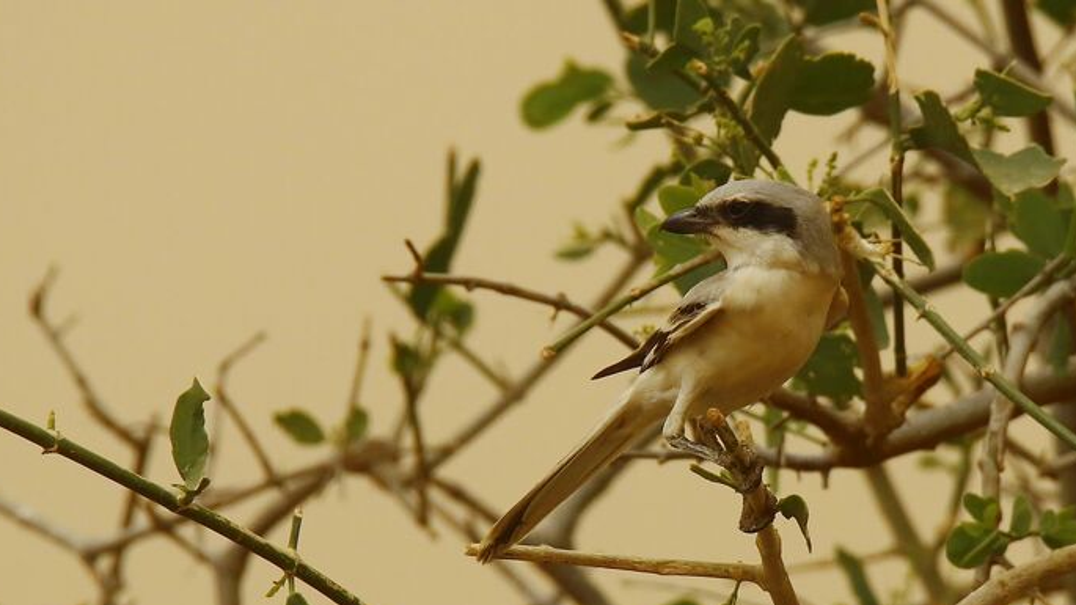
Question: How much distance separates the camera from the thin twig near (633, 563), in centimetres?
Answer: It's 94.0 cm away.

Question: How about the grey and white bird, does it exceed 20 cm across? Reply YES or NO.
Answer: NO

Question: What's the real length of the thin twig near (633, 563), longest dimension, in centimetres?
Answer: Maybe 11.0 cm.

Question: What's the z-distance of the grey and white bird from the camera, in centimetres?
Answer: Around 105.5 cm.

